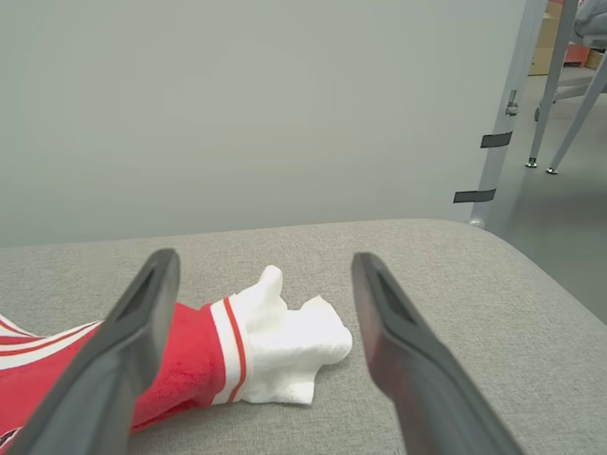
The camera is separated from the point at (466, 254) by 45 cm.
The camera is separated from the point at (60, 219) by 64 cm.
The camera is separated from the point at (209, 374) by 23 cm.
